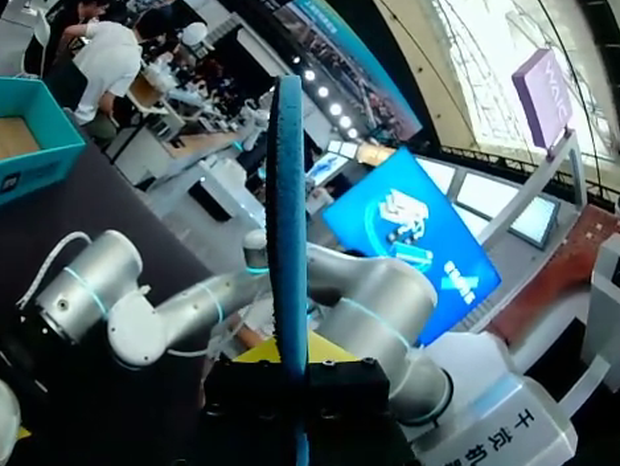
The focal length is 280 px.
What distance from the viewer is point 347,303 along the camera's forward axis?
35.1cm

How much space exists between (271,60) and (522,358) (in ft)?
21.659

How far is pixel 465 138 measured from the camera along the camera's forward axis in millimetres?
5155

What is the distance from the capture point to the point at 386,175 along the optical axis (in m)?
1.522

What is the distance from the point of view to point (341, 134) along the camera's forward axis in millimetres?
5789

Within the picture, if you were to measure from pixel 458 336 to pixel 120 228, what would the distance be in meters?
0.937

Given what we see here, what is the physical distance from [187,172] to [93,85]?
189.8cm

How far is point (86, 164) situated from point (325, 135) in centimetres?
561.9

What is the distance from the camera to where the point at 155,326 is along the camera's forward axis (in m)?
0.369

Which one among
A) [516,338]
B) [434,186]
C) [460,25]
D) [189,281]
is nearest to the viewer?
[189,281]

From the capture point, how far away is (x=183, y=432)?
0.436 metres

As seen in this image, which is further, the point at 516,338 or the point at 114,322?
the point at 516,338

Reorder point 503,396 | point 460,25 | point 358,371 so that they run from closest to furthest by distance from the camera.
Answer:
point 358,371, point 503,396, point 460,25

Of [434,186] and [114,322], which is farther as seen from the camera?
[434,186]

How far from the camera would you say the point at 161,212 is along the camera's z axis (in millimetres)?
2403

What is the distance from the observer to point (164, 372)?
52.3cm

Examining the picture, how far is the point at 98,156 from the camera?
777 millimetres

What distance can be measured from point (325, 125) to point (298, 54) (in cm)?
174.5

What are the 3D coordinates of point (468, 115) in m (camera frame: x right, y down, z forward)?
(3.454, -2.484, 4.960)

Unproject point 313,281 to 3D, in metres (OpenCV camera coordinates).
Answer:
(0.006, 0.076, 0.434)

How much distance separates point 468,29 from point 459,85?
1.412 metres

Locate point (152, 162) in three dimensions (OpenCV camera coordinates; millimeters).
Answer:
(-1426, -637, 2199)

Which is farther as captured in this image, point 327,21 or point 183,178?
point 327,21
